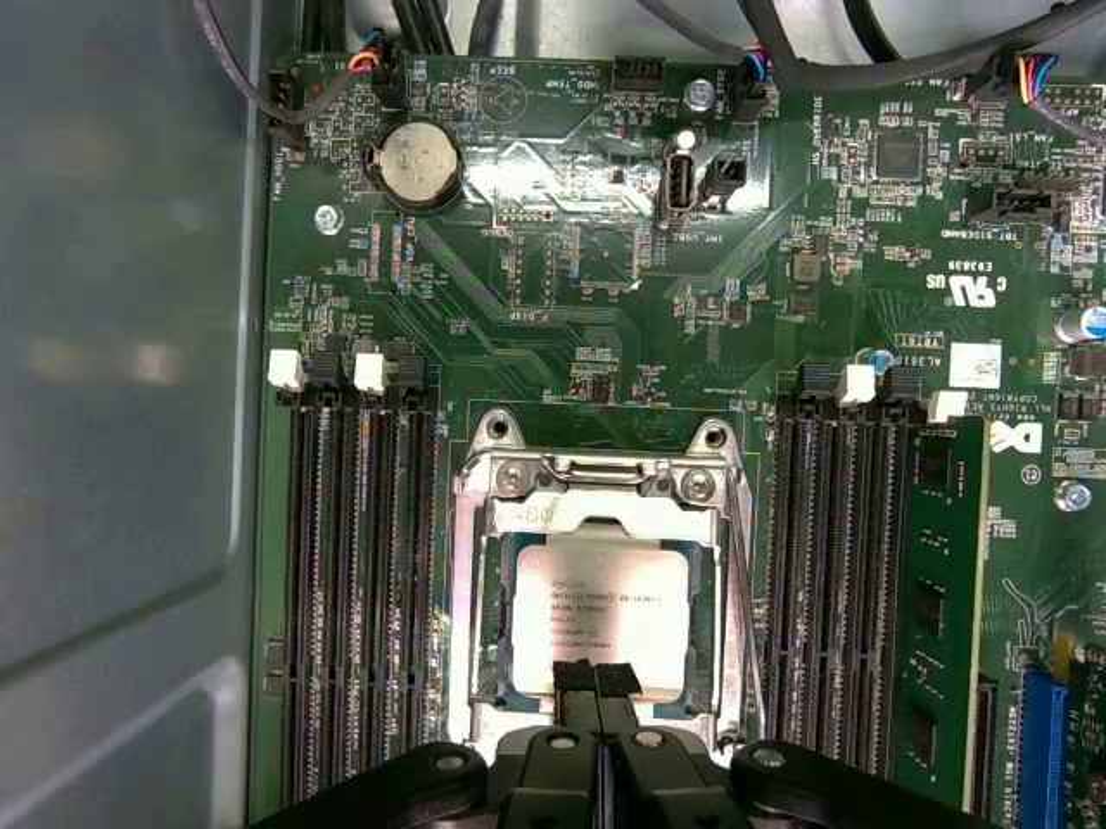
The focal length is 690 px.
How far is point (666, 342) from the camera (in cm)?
17.6
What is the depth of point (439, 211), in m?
0.177
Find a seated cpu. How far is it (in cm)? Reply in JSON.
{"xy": [605, 605], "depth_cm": 16.9}
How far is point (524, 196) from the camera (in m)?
0.176
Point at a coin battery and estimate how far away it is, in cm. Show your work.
Position in the image: (415, 166)
Opposite edges: (392, 129), (447, 203)
Size in pixels = √((447 - 392)² + (203 - 129)²) = 92 px
True size ≈ 2.3 cm
Distance = focal length · true size / size in pixels = 690 · 2.3 / 92 = 17.2 cm
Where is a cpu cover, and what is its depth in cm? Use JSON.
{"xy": [605, 479], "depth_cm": 17.2}
